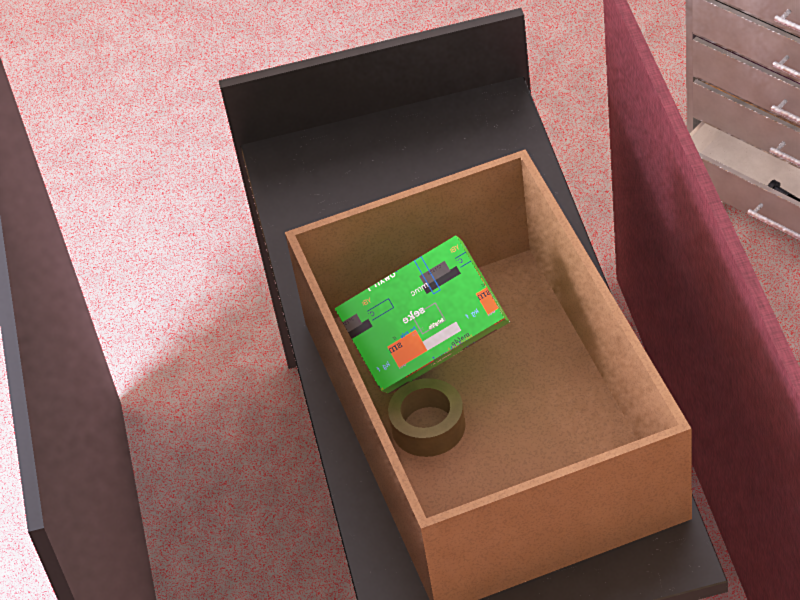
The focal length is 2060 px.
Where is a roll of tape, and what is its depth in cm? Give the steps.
Pixel: (418, 400)
Edges: (421, 379), (432, 455)
Span in pixels = sqrt((432 - 421)^2 + (455 - 379)^2) = 77 px
Real span ≈ 12.2 cm
Distance = focal length * real span / span in pixels = 2060 * 12.2 / 77 = 326.4 cm
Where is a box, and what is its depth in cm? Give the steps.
Pixel: (422, 315)
Edges: (359, 352), (484, 278)
Span in pixels = sqrt((484 - 359)^2 + (352 - 278)^2) = 145 px
Real span ≈ 21.9 cm
Distance = focal length * real span / span in pixels = 2060 * 21.9 / 145 = 311.1 cm
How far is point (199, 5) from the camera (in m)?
4.838
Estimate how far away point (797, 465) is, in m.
3.020
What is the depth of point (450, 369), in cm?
323.5
